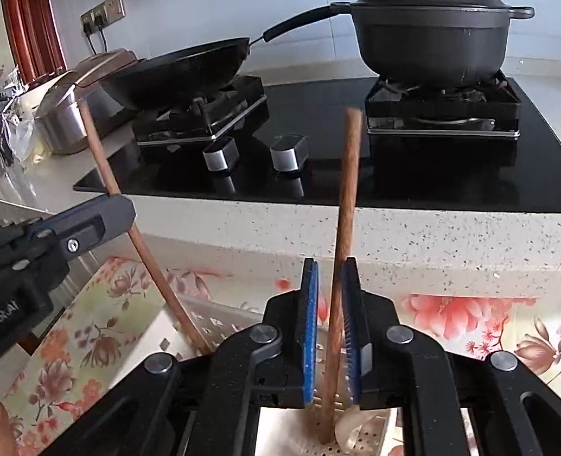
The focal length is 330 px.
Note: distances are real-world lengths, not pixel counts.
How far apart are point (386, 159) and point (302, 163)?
10.0 centimetres

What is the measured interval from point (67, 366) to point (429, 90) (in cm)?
61.3

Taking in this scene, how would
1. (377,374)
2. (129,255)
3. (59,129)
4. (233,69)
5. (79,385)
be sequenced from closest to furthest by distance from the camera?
1. (377,374)
2. (79,385)
3. (129,255)
4. (233,69)
5. (59,129)

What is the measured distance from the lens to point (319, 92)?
0.641m

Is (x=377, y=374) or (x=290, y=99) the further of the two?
(x=290, y=99)

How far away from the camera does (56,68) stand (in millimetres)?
1084

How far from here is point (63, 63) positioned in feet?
3.621

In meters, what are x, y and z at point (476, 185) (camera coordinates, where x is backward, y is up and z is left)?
(-0.300, 0.040, -0.199)

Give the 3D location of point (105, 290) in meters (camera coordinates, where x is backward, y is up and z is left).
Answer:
(-0.467, -0.103, 0.274)

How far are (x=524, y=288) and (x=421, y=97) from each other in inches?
10.76

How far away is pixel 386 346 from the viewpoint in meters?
0.077

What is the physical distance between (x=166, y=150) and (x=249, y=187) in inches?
10.41

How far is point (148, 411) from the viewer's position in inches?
2.37

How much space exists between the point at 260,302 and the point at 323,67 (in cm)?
60.6

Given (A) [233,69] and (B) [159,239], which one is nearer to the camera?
(B) [159,239]

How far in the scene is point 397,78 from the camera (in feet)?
1.262

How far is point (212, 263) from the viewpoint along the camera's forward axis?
35.6 centimetres

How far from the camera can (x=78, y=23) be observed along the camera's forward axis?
0.951 metres

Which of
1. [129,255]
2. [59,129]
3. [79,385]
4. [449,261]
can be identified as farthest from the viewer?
[59,129]

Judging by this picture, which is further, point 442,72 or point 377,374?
point 442,72

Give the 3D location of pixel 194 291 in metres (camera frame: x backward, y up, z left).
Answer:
(-0.413, -0.081, 0.110)

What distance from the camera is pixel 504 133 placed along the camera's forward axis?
34.3 centimetres

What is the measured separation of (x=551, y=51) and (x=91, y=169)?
1060mm
